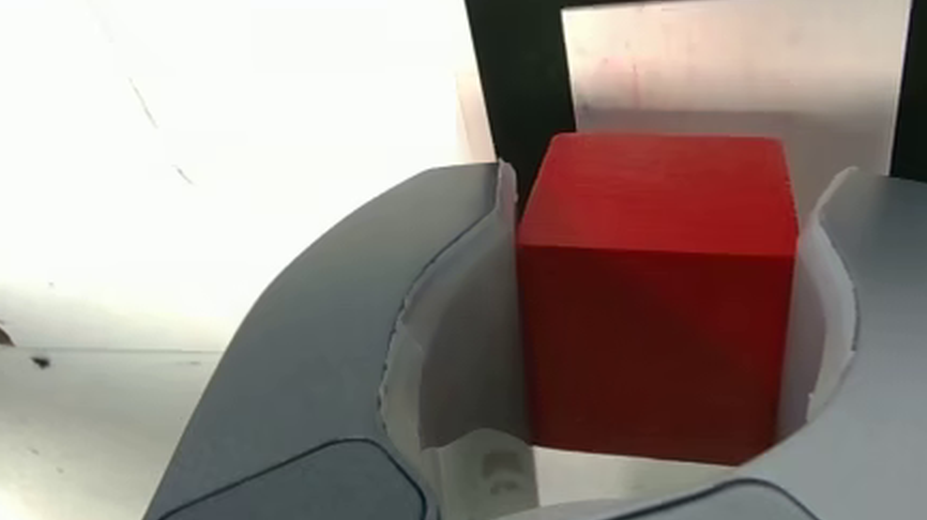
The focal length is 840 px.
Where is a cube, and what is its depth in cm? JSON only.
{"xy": [656, 294], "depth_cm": 11.5}
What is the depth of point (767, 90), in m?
0.160
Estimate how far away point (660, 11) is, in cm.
15.3
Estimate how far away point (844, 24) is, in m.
0.149
